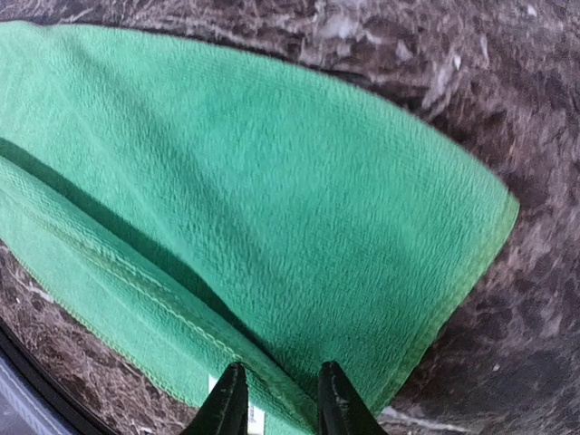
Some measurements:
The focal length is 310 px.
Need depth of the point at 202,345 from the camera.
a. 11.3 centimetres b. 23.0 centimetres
a
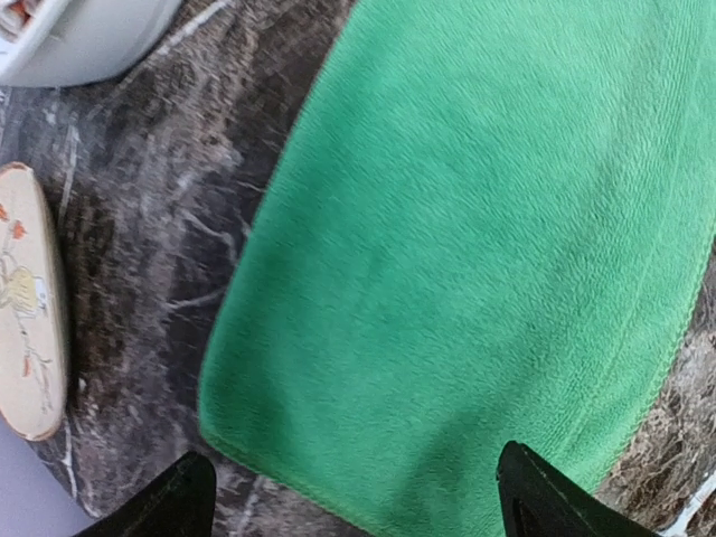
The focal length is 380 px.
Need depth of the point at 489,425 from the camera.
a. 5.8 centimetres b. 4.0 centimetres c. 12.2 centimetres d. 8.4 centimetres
c
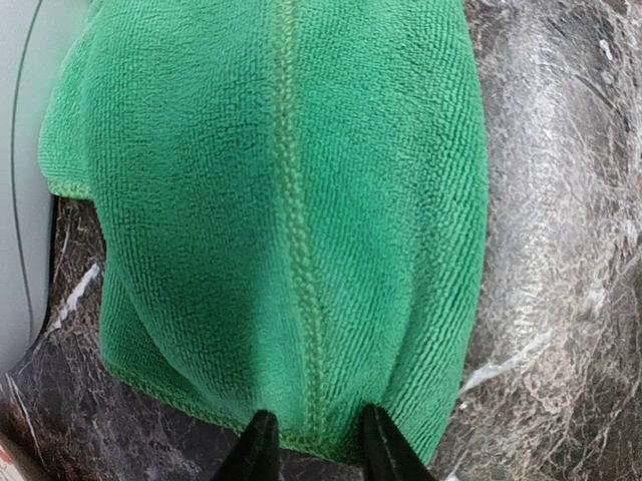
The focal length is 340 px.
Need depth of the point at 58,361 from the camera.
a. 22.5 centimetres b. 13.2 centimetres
b
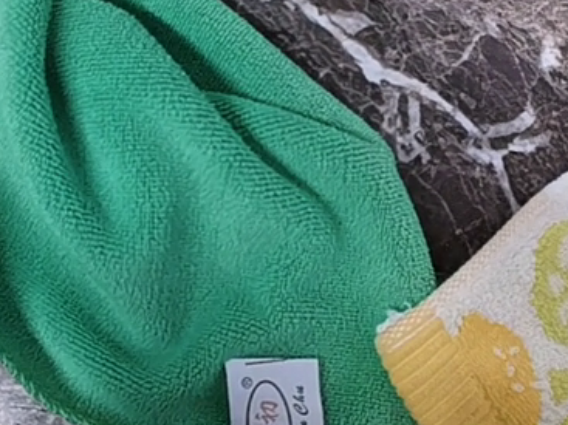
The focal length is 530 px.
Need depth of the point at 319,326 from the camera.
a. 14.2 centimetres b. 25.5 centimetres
a
